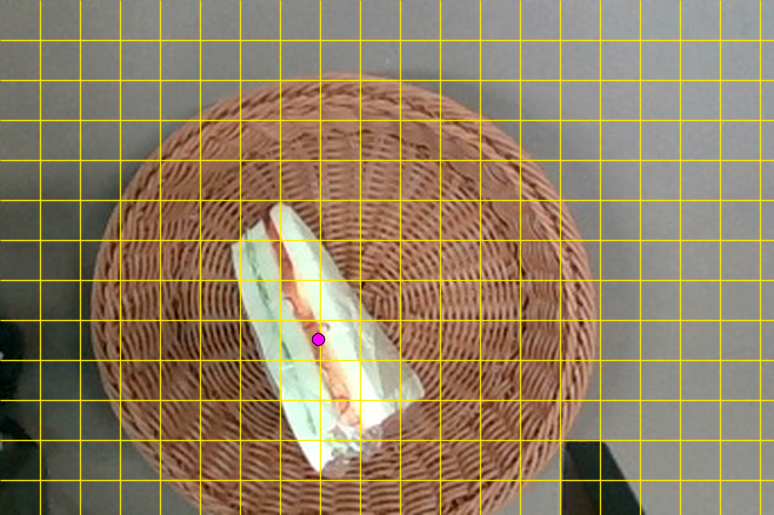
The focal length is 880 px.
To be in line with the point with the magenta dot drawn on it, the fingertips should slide 0.043 m to the left.
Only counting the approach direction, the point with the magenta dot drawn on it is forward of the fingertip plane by 0.294 m.
